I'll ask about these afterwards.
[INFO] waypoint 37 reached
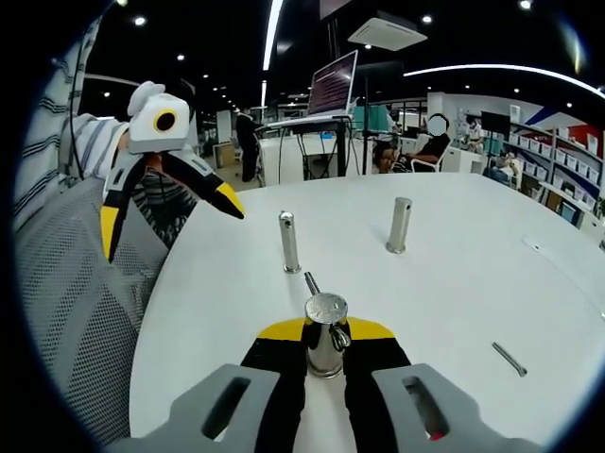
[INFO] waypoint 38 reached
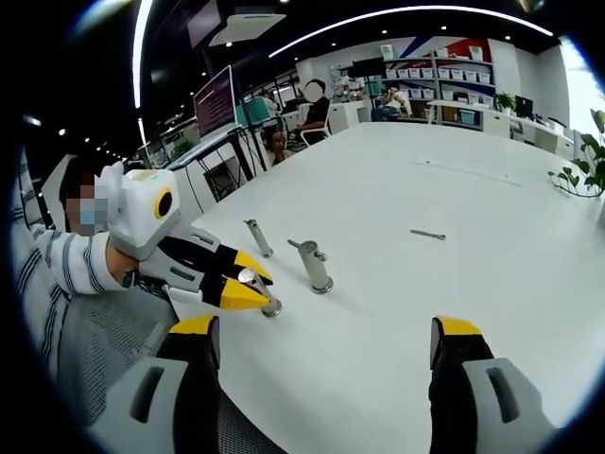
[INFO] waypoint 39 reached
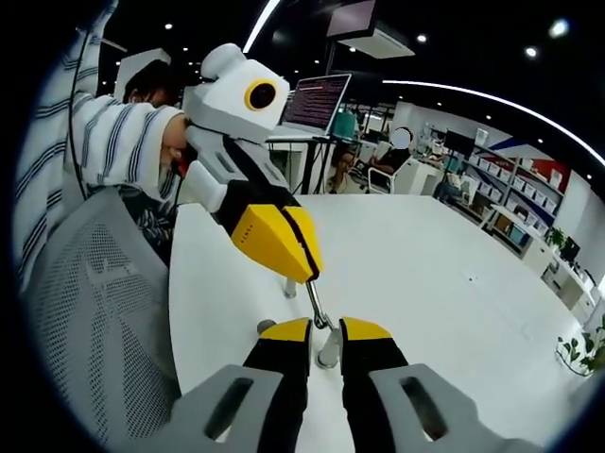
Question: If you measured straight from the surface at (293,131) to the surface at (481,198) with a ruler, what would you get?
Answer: Roughly 492.6 centimeters.

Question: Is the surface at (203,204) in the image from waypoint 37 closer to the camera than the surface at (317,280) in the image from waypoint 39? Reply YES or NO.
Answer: NO.

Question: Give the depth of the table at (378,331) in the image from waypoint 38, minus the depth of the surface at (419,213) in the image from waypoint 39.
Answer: -52.3 centimeters.

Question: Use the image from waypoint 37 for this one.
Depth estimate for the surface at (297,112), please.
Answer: Roughly 506.2 centimeters.

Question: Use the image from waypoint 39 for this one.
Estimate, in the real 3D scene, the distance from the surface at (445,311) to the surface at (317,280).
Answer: Roughly 24.1 centimeters.

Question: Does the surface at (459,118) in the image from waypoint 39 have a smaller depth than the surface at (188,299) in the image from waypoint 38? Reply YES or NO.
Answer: NO.

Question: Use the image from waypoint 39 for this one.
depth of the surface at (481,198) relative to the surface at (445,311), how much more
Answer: Roughly 319.6 centimeters.

